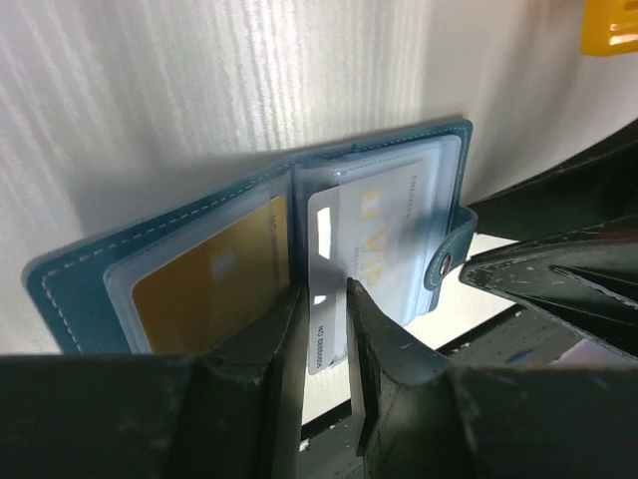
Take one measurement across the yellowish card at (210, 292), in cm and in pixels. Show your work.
Real size ≈ 5.0 cm
Edges: (146, 332), (287, 246)
Size in pixels = √((287 − 146)² + (332 − 246)²) = 165 px
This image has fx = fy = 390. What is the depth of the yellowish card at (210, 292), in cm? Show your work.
Distance from the camera = focal length × real size / size in pixels = 390 × 5.0 / 165 = 11.8 cm
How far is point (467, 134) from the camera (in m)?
0.159
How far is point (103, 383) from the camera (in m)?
0.033
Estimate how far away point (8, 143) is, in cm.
8.7
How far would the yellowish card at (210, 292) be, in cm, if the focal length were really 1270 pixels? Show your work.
Distance from the camera = focal length × real size / size in pixels = 1270 × 5.0 / 165 = 38.5 cm
